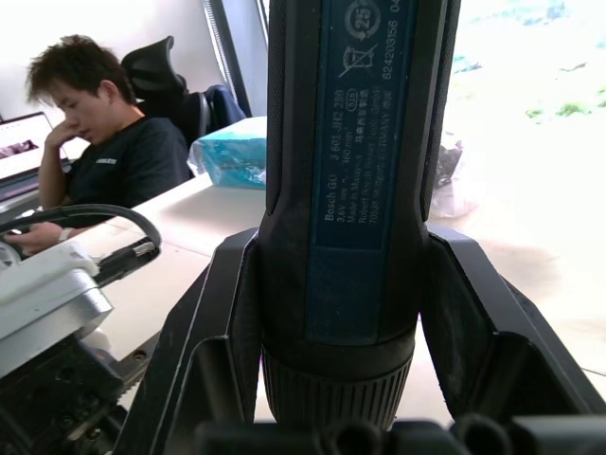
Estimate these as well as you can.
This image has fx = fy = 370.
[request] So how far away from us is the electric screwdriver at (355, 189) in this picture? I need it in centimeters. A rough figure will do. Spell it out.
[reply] seven centimetres
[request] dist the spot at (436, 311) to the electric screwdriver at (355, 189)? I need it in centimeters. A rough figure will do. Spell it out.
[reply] three centimetres
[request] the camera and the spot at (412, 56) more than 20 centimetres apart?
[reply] no
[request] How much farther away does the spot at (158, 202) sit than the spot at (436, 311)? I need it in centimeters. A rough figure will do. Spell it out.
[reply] sixty-two centimetres
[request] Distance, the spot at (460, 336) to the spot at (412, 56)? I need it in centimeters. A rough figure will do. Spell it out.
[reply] five centimetres
